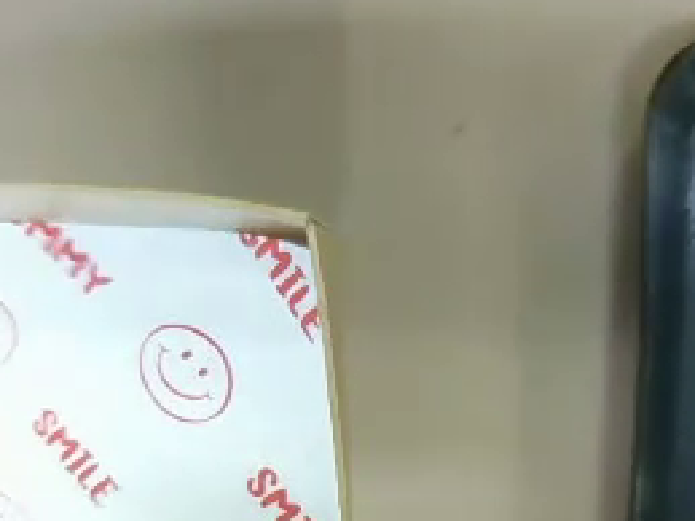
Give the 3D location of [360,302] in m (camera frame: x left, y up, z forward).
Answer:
(-0.005, -0.014, 0.342)

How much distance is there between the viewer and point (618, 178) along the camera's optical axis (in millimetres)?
322

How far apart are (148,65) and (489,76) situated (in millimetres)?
118

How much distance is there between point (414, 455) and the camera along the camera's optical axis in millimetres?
350

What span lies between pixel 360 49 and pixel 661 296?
13.0cm

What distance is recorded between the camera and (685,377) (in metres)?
0.33

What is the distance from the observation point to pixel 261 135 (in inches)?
13.20

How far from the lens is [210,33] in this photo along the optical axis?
13.02 inches

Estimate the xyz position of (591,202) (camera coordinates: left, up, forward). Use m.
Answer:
(-0.083, 0.021, 0.325)

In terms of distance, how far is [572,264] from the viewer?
33.0cm

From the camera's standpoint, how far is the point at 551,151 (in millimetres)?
324

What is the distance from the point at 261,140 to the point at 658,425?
169 millimetres

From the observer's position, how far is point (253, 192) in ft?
1.11

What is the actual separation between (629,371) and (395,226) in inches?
3.83

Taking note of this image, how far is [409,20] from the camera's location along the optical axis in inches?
12.67

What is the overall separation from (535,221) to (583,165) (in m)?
0.03

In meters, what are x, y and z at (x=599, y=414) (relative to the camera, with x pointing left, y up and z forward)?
(-0.091, -0.054, 0.339)
